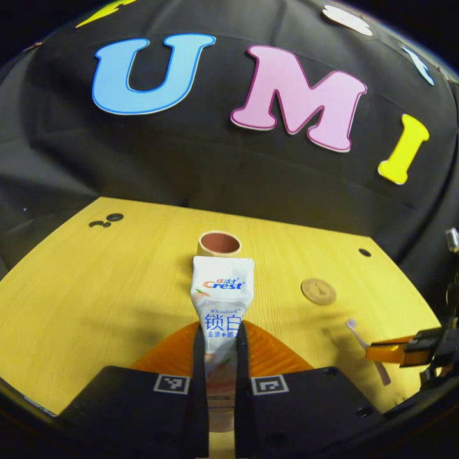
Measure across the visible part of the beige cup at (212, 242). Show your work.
Real size ≈ 7.3 cm
Endpoints: (197, 242), (241, 244)
Size in pixels = √((241 − 197)² + (244 − 242)²) = 44 px
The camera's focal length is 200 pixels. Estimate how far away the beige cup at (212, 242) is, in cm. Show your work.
Distance from the camera = focal length × real size / size in pixels = 200 × 7.3 / 44 = 33.2 cm
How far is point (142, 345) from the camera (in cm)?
24.4
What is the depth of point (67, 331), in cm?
21.8
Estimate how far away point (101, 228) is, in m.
0.500
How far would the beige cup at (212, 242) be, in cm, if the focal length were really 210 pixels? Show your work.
Distance from the camera = focal length × real size / size in pixels = 210 × 7.3 / 44 = 34.8 cm
